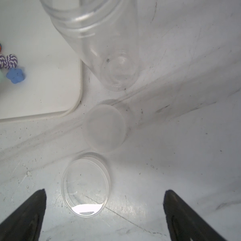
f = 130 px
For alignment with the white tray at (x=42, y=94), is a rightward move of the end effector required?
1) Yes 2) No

2) No

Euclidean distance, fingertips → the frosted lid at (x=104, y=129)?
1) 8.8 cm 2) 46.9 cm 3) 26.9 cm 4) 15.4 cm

1) 8.8 cm

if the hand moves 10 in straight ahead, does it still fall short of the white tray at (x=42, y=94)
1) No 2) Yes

1) No

